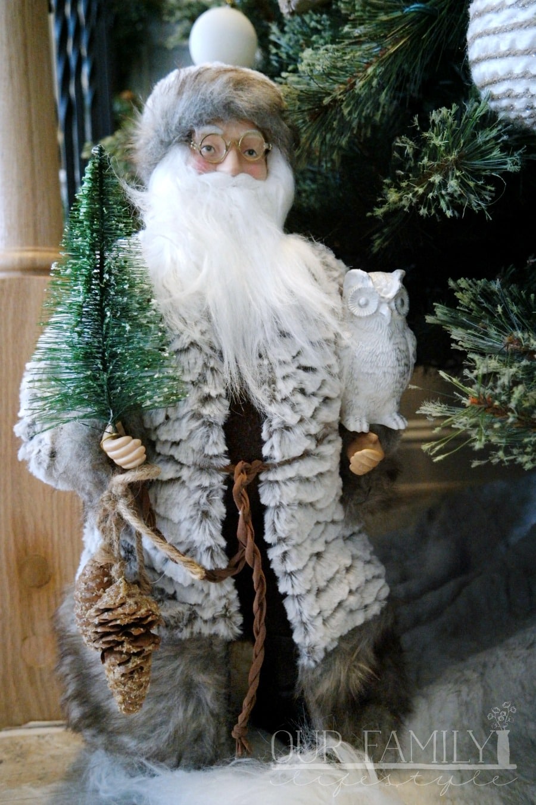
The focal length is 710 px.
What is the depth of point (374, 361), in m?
0.459
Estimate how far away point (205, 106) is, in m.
0.444
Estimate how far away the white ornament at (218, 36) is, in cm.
62.4
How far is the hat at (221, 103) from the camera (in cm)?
48.5
